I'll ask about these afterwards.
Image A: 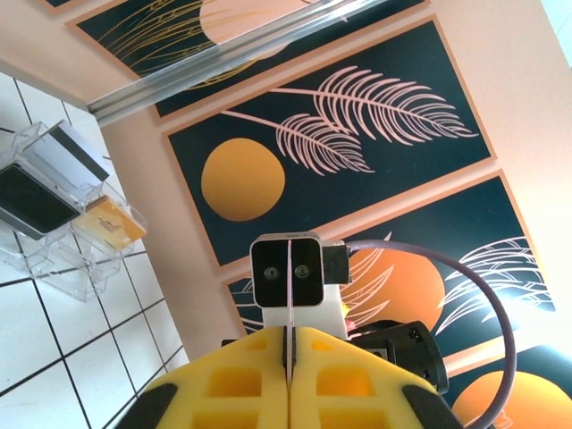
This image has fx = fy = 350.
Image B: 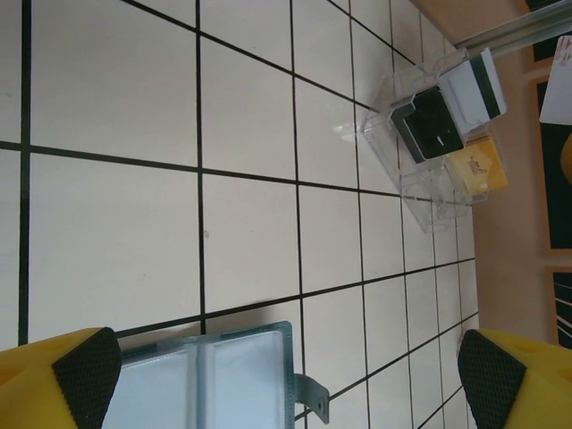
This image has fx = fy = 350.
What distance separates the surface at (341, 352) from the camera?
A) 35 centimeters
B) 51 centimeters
A
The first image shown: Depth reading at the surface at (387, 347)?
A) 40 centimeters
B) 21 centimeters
B
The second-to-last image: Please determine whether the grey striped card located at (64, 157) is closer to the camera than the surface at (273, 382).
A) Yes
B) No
B
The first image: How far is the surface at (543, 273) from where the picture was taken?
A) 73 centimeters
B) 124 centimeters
A
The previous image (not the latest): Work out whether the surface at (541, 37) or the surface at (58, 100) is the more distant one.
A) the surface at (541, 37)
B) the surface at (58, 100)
A
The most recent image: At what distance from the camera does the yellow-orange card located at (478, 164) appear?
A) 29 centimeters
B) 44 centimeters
B
